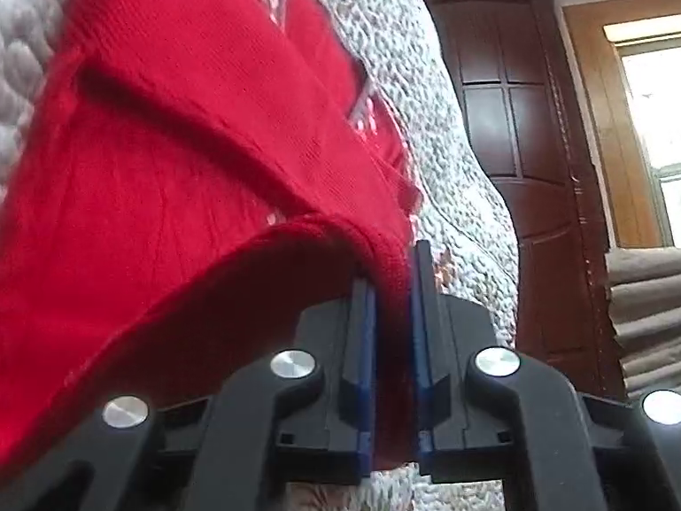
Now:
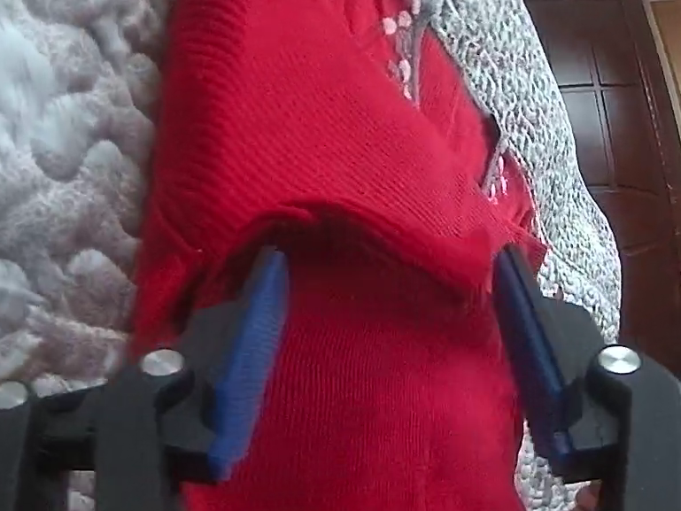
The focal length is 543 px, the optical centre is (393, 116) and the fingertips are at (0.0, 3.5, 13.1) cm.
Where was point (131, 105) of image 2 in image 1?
out of view
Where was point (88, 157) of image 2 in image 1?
out of view
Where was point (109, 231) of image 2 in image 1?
[36, 37]
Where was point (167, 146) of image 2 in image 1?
[79, 0]
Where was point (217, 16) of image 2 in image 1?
out of view
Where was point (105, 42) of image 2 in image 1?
out of view
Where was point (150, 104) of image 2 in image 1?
out of view
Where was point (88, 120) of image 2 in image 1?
out of view
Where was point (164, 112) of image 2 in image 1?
out of view
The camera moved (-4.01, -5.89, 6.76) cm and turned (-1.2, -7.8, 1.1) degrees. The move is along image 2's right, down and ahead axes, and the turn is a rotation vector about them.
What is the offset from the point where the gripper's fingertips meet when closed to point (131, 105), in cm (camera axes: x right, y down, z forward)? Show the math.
In image 1: out of view, so can't triangulate
Depth: about 12.9 cm
Right of the camera: about -6.8 cm
Down from the camera: about -0.3 cm
Offset = (right, down, depth) - fingertips = (-6.8, -0.3, 12.9) - (0.0, 3.5, 13.1) = (-6.8, -3.8, -0.2) cm
Is that point where the fingertips would close? no
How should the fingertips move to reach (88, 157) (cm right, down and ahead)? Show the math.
In image 1: out of view, so can't triangulate
Depth: about 11.1 cm
Right of the camera: about -7.1 cm
Down from the camera: about 0.9 cm
Offset = (right, down, depth) - fingertips = (-7.1, 0.9, 11.1) - (0.0, 3.5, 13.1) = (-7.1, -2.6, -2.0) cm
Is that point where the fingertips would close? no
